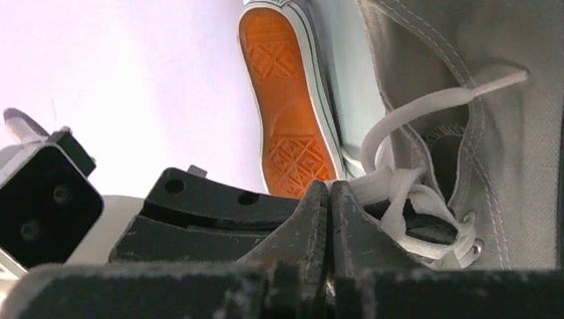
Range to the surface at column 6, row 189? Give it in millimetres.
approx. 170 millimetres

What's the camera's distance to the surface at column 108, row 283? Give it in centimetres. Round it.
approx. 4 centimetres

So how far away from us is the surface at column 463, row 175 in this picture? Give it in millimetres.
approx. 148 millimetres

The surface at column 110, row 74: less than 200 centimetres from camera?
yep

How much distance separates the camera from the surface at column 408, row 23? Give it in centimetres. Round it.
approx. 12 centimetres

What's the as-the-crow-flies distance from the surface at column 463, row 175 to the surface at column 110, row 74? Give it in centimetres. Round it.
approx. 70 centimetres

